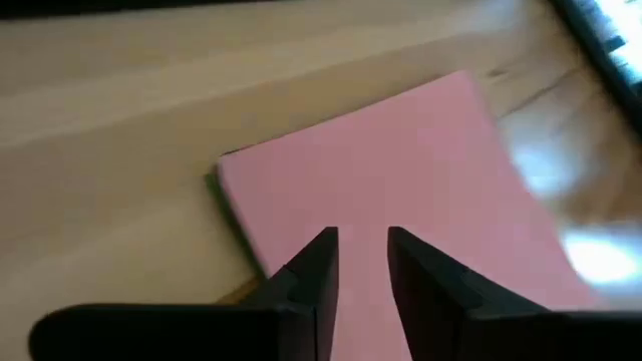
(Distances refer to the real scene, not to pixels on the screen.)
**Question:** Straight-line distance, the point at (369, 311) to the point at (563, 235)? Round it. Answer in a sentence.
**Answer:** A string stretched from the point at (369, 311) to the point at (563, 235) would measure 21 cm.

**Question:** how about the point at (459, 286), is it farther than 4.6 cm from the camera
(Y/N)
**Answer:** Y

**Question:** What depth would a depth sensor at the camera report for the point at (356, 188)? Round it. Answer in a sentence.
**Answer:** The estimated depth of the point at (356, 188) from the camera is 19 cm.

**Question:** From where the camera stands, is the point at (369, 311) or the point at (423, 136) closer? Answer in a sentence.
**Answer:** Comparing the point at (369, 311) with the point at (423, 136), the nearer to the camera is the point at (369, 311).

**Question:** Out of the point at (563, 235) and the point at (619, 190), which is closer in? Answer in a sentence.
**Answer:** When the point at (563, 235) and the point at (619, 190) are compared by distance to the camera, the closer is the point at (563, 235).

